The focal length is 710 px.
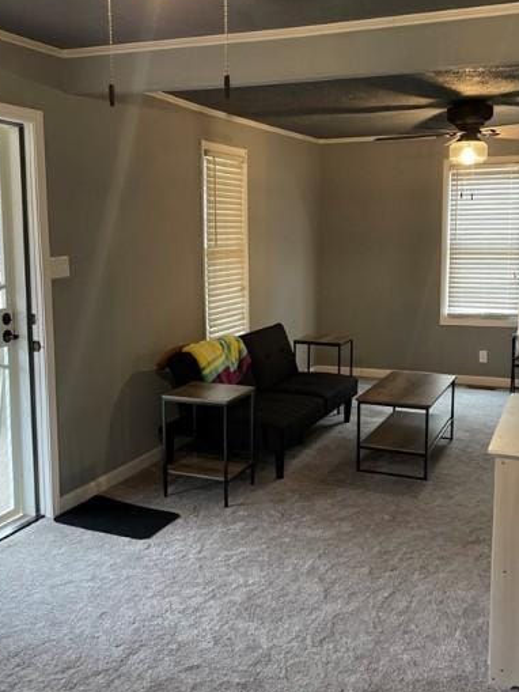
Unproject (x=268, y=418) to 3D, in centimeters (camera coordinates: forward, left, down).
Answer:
(461, -6, 46)

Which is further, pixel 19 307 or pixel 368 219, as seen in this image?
pixel 368 219

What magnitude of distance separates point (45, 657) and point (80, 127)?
109 inches

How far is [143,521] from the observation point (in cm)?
393

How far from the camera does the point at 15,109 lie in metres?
3.52

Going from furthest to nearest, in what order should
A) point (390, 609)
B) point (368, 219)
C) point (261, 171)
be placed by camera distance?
point (368, 219) > point (261, 171) > point (390, 609)

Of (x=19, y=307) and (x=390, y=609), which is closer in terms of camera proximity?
(x=390, y=609)

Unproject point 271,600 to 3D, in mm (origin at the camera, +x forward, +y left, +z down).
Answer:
(3141, -49, 1093)

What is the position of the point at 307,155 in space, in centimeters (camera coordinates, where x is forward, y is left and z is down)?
(716, -49, -193)

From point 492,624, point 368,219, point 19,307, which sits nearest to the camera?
point 492,624

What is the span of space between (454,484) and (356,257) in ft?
11.4

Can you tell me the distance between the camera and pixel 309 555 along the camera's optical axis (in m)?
3.57

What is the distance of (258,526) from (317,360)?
4.03 m

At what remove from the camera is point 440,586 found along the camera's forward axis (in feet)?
10.7

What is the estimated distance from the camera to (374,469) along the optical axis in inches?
189

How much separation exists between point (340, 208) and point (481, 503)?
160 inches

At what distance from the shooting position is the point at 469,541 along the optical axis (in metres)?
3.73

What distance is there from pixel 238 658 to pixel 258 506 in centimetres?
147

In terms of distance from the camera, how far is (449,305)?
285 inches

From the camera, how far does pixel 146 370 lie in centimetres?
474

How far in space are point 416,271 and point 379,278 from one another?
1.28 feet

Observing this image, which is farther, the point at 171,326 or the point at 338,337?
the point at 338,337

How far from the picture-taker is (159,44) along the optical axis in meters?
3.63
